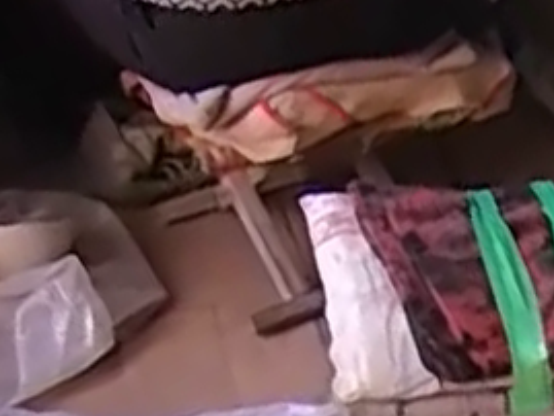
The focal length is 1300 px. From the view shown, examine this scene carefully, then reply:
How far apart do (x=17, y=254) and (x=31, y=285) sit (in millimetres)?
76

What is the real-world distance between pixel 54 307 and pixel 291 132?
1.075 ft

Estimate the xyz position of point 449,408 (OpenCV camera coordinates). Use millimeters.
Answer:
(126, 147, 943)

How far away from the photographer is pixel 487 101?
1548 mm

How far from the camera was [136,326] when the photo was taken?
153.6 centimetres

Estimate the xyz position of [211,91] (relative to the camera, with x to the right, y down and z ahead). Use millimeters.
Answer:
(-72, -128, 1445)

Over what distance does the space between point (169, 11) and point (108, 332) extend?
369 millimetres

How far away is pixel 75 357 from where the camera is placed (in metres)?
1.465

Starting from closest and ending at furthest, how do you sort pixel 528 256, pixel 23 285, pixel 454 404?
pixel 454 404
pixel 528 256
pixel 23 285

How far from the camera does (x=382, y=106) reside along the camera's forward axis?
1.507 m

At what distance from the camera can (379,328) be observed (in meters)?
0.984

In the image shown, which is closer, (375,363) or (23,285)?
(375,363)

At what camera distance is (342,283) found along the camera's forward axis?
102.3cm

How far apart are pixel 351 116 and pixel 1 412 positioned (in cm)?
50.8

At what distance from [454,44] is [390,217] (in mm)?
546

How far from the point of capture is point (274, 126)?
4.771ft

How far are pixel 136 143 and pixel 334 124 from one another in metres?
0.365

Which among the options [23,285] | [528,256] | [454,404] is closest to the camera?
[454,404]

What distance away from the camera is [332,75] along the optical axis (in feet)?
4.869

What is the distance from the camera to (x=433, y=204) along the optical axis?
3.568 feet

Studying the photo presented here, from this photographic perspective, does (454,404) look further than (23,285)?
No

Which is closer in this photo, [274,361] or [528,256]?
[528,256]

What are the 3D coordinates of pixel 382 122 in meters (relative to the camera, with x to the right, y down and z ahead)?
(0.124, -0.101, 1.539)
